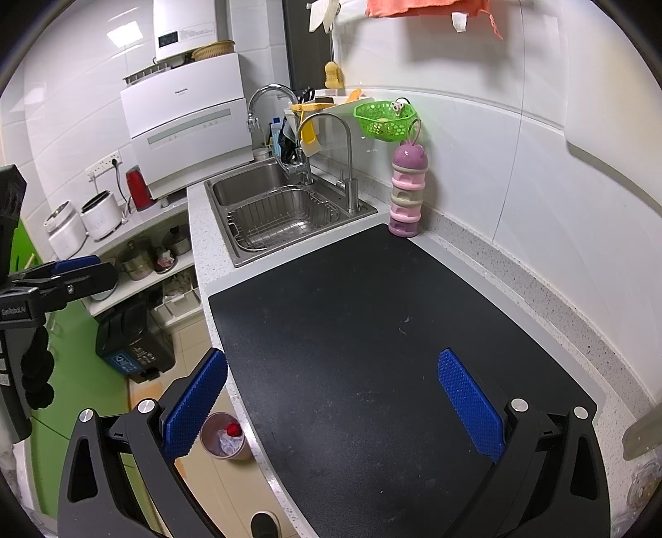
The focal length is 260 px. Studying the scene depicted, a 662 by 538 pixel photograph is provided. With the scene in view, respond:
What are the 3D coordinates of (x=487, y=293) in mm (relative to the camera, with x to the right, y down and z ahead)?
(300, 24, 435)

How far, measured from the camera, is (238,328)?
0.419 m

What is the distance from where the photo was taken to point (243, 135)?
98.4cm

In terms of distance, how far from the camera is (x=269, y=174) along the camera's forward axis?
1128mm

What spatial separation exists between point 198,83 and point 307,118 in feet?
2.419

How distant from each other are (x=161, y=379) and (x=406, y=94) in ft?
5.687

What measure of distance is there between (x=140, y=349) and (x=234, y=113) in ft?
4.162

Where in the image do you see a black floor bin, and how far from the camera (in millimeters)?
(133, 344), 990 millimeters

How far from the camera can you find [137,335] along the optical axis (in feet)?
3.236

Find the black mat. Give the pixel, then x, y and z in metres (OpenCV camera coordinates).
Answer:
(393,352), at (0.091, 0.108, 0.370)

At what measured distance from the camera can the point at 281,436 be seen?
0.937 ft

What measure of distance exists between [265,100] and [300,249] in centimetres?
108.5

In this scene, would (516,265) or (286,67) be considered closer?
(516,265)

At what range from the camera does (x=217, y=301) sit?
467 millimetres

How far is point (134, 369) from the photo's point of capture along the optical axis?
108.1 centimetres

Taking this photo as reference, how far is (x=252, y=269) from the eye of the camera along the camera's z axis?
533 mm

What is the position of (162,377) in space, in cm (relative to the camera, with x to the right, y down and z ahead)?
(-102.6, 57.7, 119.4)

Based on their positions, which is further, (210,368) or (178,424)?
(210,368)

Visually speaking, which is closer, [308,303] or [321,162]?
[308,303]
